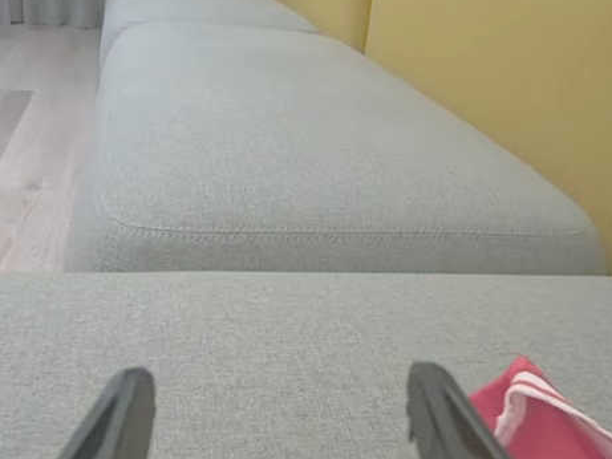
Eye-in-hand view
Operator: What's the camera's distance to the surface at [53, 327]?
Robot: About 35.6 cm.
Operator: Tell me how far it is between the surface at [270, 199] and the surface at [371, 40].
Robot: About 106.8 cm.
Operator: Give an estimate of the distance between the surface at [12, 235] and the surface at [218, 426].
Robot: About 113.0 cm.
Operator: From the camera, how far is the surface at [371, 40]?
Robot: About 161.0 cm.
Operator: Depth estimate for the surface at [12, 235], please.
Robot: About 127.2 cm.
Operator: What's the distance from my viewpoint to the surface at [33, 163]?
Robot: About 164.7 cm.
